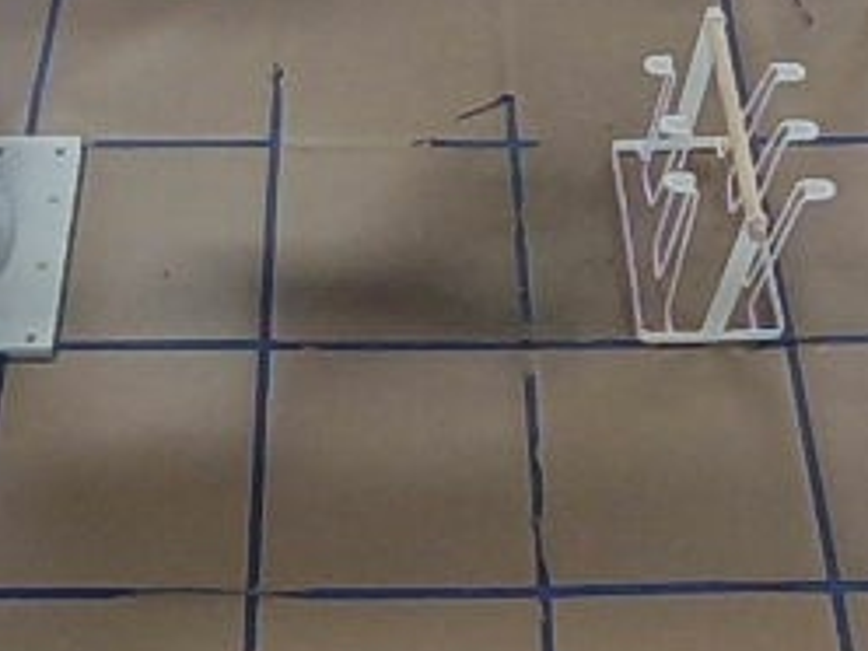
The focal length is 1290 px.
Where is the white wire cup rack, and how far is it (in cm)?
(705, 225), 122.7 cm
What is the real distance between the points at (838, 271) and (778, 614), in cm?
35.7
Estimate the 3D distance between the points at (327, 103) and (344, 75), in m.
0.045
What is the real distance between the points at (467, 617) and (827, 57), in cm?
72.9
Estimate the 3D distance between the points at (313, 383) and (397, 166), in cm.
26.1
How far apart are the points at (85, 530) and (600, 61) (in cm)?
71.9
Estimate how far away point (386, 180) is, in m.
1.272
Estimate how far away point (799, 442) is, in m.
1.125
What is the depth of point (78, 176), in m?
1.270
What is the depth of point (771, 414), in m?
1.141
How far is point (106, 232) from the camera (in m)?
1.249
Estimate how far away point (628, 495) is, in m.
1.102
